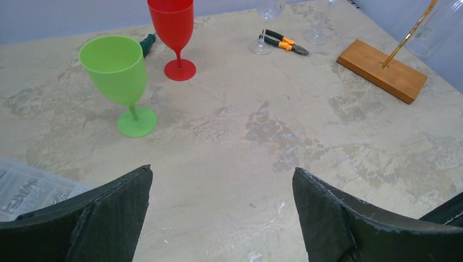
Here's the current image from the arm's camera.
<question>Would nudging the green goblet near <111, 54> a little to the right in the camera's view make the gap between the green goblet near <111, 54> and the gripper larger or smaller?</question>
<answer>smaller</answer>
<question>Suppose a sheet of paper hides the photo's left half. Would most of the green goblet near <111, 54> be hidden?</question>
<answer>yes</answer>
